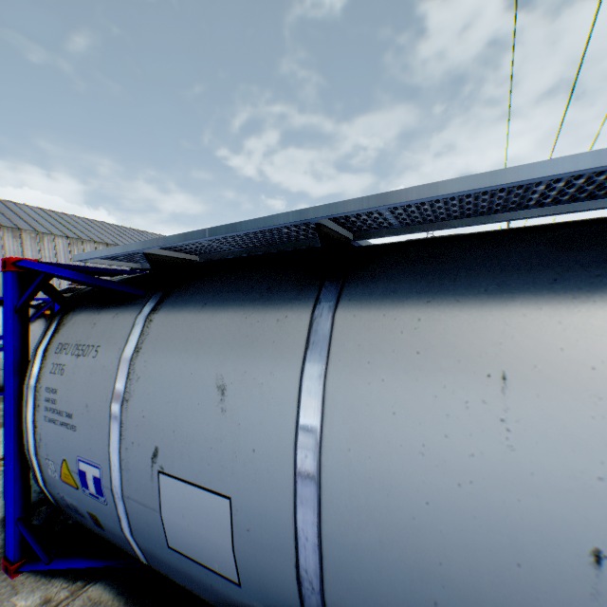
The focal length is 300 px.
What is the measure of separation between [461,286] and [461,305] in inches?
4.3

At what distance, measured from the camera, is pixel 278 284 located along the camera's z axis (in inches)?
75.0

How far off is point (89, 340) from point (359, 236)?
234 cm

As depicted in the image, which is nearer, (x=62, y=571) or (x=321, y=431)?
(x=321, y=431)

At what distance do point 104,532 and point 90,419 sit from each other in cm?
102

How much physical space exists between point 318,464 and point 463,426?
2.10ft

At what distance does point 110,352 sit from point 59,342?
84 centimetres

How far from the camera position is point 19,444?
2920mm

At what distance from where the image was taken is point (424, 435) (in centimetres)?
119

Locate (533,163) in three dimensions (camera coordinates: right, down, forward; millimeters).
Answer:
(830, -505, 1096)

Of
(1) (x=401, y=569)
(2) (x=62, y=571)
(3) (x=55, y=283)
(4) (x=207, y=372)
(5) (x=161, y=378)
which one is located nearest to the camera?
(1) (x=401, y=569)

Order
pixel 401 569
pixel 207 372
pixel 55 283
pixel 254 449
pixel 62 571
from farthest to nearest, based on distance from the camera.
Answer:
pixel 55 283 → pixel 62 571 → pixel 207 372 → pixel 254 449 → pixel 401 569

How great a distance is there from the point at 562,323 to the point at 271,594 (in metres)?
1.84

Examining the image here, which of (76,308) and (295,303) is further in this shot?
(76,308)

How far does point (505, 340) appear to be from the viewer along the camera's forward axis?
1165mm

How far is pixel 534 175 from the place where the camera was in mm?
1095

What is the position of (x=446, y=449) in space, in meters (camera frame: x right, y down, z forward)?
(0.54, 0.55, 1.15)

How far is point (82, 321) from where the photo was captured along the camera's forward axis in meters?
2.71

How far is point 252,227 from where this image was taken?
1.71 meters

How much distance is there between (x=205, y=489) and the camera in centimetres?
170

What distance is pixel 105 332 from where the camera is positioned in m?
2.46

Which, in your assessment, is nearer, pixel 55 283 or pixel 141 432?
pixel 141 432

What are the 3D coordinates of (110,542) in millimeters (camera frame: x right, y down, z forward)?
(-2013, 2498, 3166)
